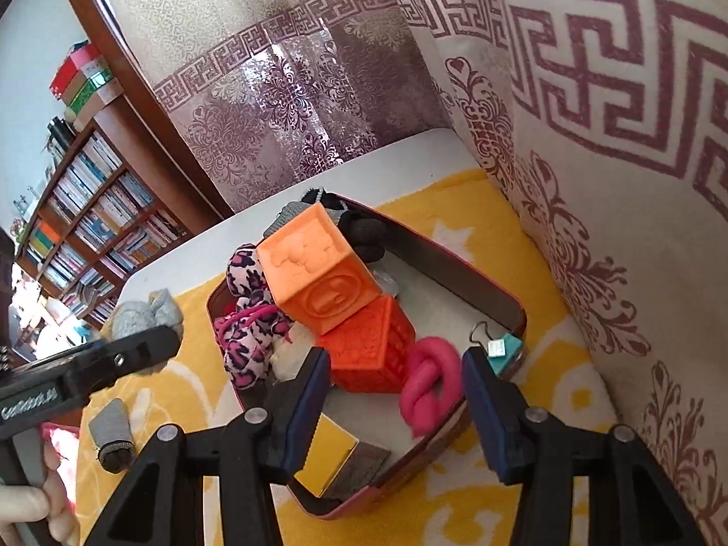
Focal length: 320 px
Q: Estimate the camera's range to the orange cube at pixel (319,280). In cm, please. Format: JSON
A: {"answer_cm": 17.3}
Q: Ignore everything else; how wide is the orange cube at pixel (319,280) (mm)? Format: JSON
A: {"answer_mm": 52}
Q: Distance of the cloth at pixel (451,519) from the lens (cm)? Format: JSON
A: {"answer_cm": 15.3}
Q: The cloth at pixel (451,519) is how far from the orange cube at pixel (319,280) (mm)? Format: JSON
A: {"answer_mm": 171}
